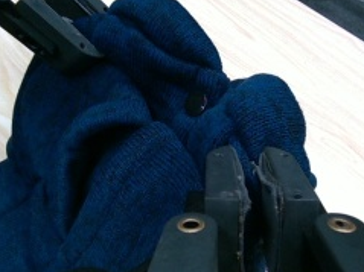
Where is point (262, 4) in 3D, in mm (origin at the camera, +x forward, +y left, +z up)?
(423, -104, 170)

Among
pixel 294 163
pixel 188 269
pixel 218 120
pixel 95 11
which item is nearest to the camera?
pixel 188 269

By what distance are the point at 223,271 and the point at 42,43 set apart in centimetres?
12.8

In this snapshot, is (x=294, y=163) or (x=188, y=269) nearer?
(x=188, y=269)

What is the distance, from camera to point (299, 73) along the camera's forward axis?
0.347m

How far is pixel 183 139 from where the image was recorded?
5.48 inches

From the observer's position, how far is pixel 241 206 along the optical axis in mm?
77

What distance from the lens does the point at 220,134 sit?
118mm

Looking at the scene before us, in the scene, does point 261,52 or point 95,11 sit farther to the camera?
point 261,52

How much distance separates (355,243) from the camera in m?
0.060

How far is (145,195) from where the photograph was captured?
0.392 ft

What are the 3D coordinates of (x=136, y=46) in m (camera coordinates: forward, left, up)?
(0.153, 0.020, 0.040)

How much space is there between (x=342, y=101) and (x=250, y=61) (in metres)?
0.104

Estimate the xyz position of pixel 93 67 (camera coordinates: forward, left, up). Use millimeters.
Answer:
(167, 42, 33)

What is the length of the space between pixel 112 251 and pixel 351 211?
0.207 metres

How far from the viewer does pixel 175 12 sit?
152 mm

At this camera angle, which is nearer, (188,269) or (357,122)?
(188,269)

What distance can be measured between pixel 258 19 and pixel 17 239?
341 mm

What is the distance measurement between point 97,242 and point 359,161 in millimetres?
247

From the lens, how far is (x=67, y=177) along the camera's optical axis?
15.5 centimetres

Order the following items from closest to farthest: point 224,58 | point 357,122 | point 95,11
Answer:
point 95,11, point 357,122, point 224,58

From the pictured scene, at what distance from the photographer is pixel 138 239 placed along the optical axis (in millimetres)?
118

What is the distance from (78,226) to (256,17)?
0.351m
